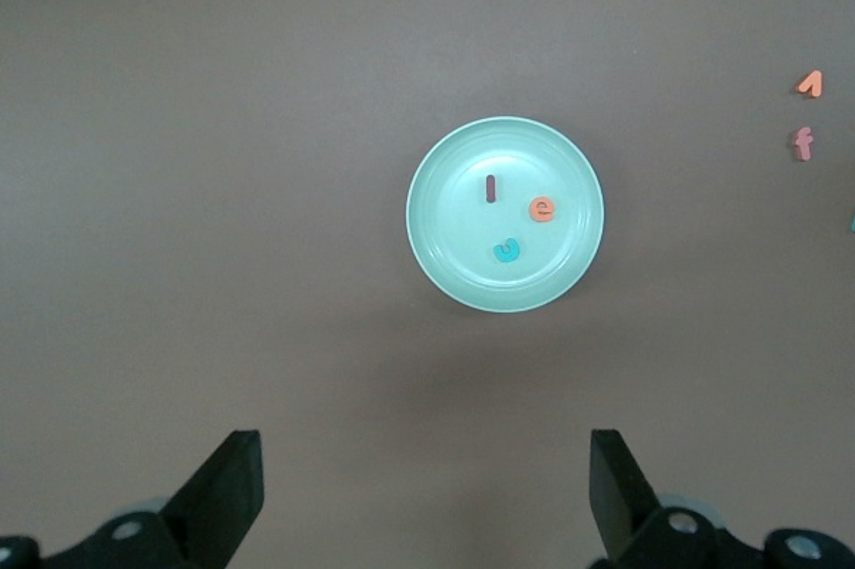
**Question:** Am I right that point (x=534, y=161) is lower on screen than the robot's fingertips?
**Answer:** no

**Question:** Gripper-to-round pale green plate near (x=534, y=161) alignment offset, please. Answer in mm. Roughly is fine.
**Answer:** 82 right and 98 up

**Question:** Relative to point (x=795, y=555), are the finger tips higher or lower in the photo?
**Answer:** higher

